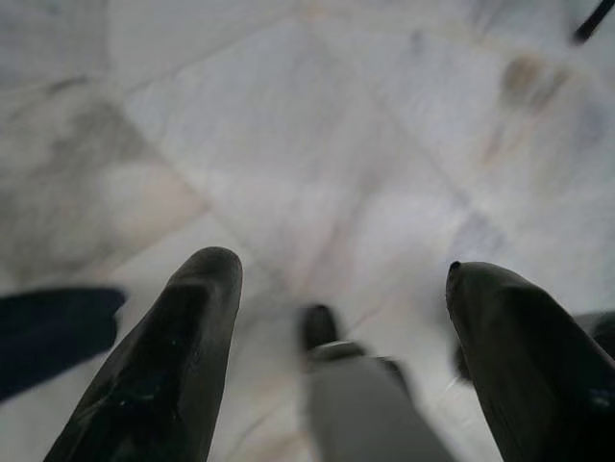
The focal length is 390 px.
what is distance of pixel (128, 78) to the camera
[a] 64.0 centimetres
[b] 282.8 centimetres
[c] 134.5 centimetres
a

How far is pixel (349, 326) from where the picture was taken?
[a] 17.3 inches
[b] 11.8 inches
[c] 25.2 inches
c

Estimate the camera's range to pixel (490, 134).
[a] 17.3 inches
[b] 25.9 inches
b

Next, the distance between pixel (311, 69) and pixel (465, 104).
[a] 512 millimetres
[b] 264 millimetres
b

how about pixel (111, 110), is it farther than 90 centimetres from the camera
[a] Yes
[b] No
b

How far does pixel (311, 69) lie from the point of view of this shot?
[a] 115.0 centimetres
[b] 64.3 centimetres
b

